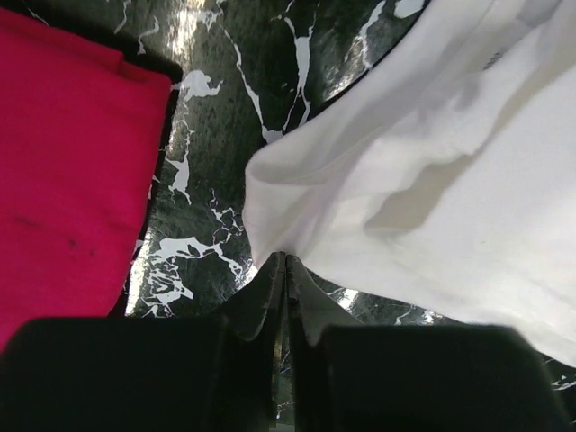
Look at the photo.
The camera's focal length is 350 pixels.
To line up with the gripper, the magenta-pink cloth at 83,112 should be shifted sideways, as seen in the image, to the right.
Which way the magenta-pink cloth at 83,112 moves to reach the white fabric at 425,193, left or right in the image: right.
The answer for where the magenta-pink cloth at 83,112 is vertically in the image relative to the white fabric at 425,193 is up.
